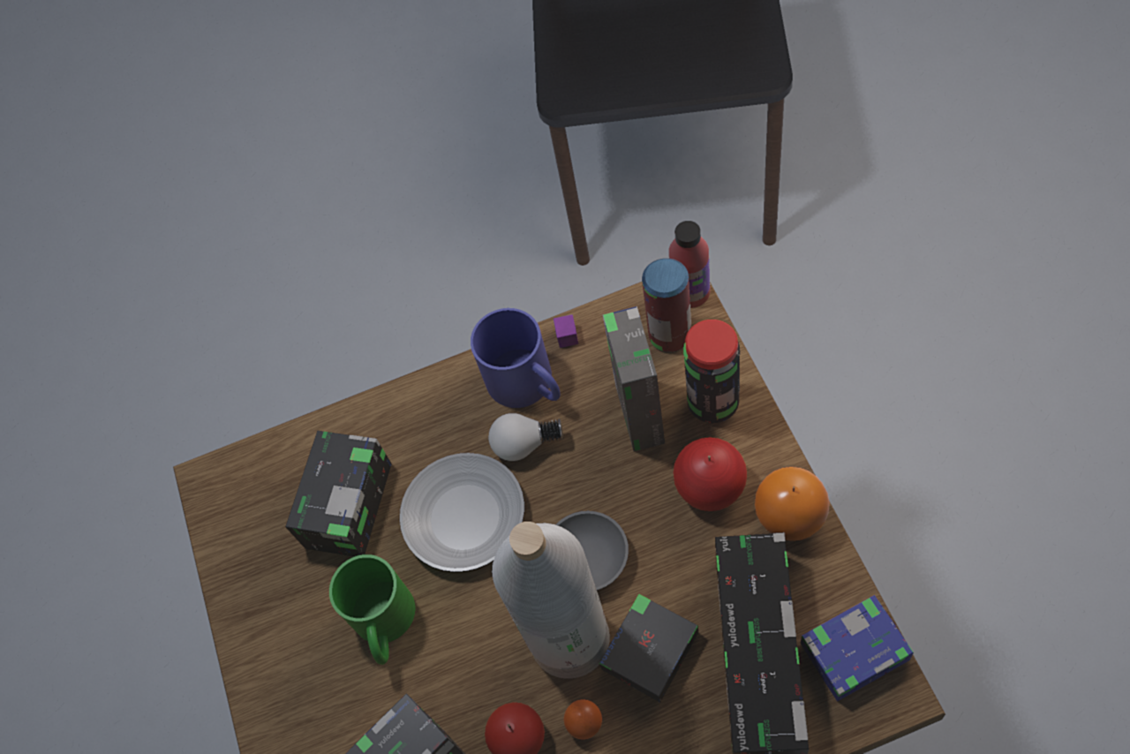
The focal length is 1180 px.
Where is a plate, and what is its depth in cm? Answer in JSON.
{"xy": [461, 511], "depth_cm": 137.8}
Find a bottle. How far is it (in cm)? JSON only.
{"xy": [552, 599], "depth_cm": 106.2}
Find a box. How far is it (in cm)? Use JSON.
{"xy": [339, 493], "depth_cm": 133.3}
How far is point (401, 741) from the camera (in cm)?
109.3
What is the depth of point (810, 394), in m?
2.224
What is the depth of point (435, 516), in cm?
137.9
